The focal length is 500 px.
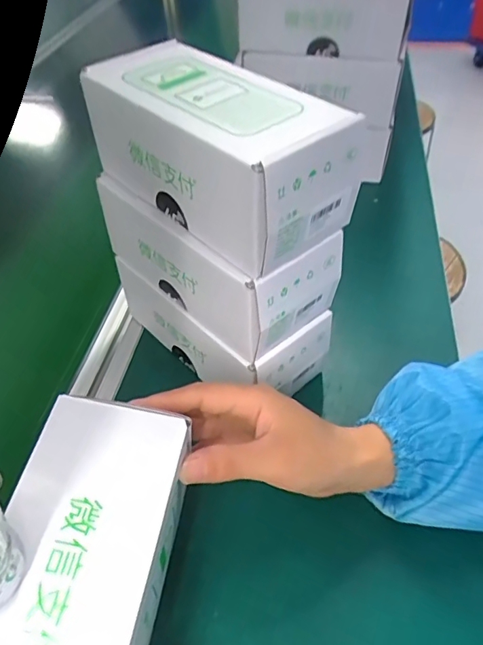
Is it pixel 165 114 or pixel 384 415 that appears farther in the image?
pixel 384 415

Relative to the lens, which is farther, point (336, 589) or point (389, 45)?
point (389, 45)

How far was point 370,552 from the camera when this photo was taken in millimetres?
334

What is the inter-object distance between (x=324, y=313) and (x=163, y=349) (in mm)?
159

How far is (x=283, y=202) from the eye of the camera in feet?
0.90

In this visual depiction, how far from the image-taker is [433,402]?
334mm

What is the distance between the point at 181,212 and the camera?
33.5 cm

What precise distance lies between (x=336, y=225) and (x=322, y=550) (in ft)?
0.71

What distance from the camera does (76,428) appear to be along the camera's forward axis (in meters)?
0.27

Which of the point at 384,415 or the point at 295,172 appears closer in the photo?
the point at 295,172

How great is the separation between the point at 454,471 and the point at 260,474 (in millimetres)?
124

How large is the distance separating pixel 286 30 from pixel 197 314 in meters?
0.67

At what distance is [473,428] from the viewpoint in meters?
0.32

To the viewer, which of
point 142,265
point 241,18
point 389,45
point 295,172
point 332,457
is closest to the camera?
point 295,172

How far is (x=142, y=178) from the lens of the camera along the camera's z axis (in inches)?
13.73

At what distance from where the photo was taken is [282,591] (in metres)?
0.32

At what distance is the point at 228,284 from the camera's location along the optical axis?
317 mm

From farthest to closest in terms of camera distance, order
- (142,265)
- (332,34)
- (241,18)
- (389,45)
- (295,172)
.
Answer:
1. (241,18)
2. (332,34)
3. (389,45)
4. (142,265)
5. (295,172)

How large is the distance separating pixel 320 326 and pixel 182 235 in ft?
0.43

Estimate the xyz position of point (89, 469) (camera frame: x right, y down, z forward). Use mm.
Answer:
(-77, 75, 254)

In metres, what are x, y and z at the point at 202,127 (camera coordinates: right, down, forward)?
(-0.022, -0.109, 0.279)

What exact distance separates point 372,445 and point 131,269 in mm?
247

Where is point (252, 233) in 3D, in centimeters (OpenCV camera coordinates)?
(0.6, -5.1, 28.3)
